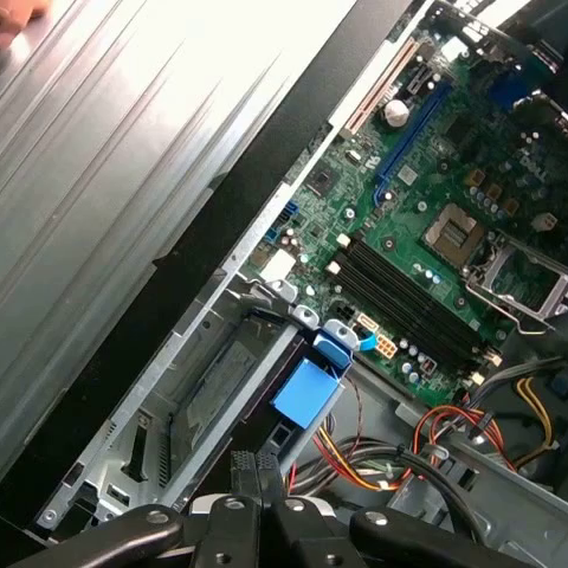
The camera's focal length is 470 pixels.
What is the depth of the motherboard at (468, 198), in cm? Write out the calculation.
Actual size ≈ 21.8 cm
Opposite edges: (368, 333), (539, 104)
Size in the image = √((539 - 368)² + (333 - 104)²) = 286 px
Depth = focal length × actual size / size in the image = 470 × 21.8 / 286 = 35.8 cm
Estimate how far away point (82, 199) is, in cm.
34.9
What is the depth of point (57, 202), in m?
0.347
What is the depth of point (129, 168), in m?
0.353
